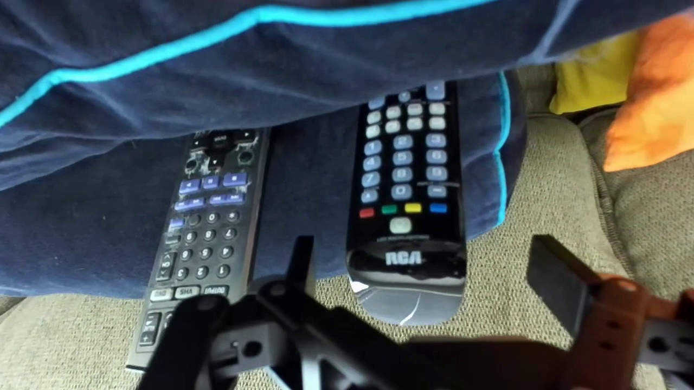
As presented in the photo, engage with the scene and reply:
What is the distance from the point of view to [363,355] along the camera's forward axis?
8.3 centimetres

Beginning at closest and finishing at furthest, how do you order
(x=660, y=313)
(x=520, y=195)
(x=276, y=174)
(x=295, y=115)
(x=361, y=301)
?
(x=660, y=313) → (x=295, y=115) → (x=361, y=301) → (x=276, y=174) → (x=520, y=195)

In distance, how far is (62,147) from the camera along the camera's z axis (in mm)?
150

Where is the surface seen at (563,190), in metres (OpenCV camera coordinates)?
(0.198, -0.007, 0.369)

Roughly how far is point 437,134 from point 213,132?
12.6 cm

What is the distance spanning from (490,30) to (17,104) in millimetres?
130

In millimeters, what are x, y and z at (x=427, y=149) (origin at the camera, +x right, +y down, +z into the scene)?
(32, -20, 166)

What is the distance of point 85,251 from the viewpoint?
0.821 ft

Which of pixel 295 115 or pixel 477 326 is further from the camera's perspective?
pixel 477 326

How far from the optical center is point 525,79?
1.446 feet

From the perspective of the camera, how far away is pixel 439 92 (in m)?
0.178

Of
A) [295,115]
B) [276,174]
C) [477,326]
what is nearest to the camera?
[295,115]

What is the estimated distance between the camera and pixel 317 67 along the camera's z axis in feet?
0.345

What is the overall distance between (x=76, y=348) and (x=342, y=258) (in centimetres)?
26.8

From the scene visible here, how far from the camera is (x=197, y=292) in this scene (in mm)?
174

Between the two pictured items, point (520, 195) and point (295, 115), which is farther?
point (520, 195)

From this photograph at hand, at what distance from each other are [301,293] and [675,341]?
0.105 meters

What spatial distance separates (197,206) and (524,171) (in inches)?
11.82

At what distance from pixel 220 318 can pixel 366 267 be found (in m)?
0.069

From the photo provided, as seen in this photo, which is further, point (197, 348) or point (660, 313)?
point (660, 313)

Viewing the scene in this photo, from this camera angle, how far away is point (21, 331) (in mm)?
374

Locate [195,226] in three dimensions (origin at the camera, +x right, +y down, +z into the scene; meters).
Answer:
(-0.075, 0.014, 0.194)

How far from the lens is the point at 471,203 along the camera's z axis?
0.241 metres
